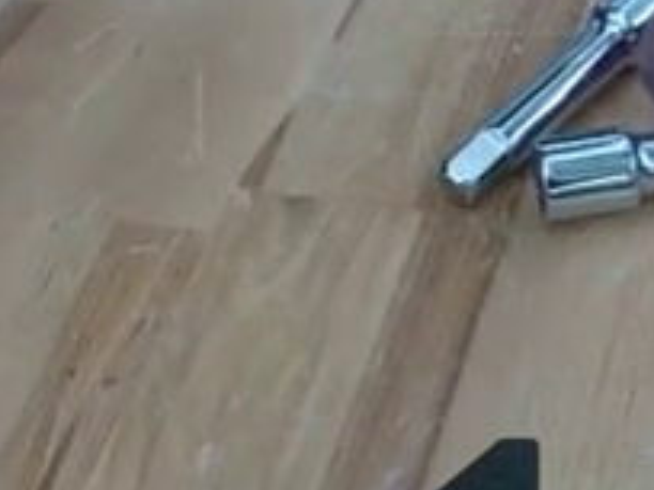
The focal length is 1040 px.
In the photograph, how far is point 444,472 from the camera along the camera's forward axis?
18.2 cm

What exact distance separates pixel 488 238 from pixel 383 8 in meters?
0.079

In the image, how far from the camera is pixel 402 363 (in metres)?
0.198

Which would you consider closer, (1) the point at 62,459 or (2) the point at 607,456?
(2) the point at 607,456

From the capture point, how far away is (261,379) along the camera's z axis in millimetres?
204

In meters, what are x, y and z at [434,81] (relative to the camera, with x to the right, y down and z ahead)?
(0.026, -0.038, 0.243)

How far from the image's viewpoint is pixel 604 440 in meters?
0.177

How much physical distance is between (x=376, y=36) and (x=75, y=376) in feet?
0.347

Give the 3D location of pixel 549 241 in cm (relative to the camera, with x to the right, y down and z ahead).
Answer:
(4.5, -0.1, 20.7)

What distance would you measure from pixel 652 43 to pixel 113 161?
0.405 ft

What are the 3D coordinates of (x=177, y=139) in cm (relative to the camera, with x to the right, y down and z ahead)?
(-3.2, -2.4, 25.1)

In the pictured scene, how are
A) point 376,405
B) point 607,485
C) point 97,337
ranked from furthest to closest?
point 97,337 → point 376,405 → point 607,485

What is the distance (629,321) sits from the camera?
19.1 centimetres

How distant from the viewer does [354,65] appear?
0.830 feet

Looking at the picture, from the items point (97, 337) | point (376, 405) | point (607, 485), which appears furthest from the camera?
point (97, 337)

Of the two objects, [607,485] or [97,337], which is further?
[97,337]

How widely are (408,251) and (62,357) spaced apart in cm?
7.2

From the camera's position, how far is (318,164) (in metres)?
0.236

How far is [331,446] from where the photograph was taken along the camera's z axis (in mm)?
191

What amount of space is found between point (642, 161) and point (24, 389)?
129 millimetres

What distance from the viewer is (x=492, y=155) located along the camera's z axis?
0.212 metres

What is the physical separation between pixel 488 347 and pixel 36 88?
139 mm

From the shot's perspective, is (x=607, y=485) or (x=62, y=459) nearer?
(x=607, y=485)
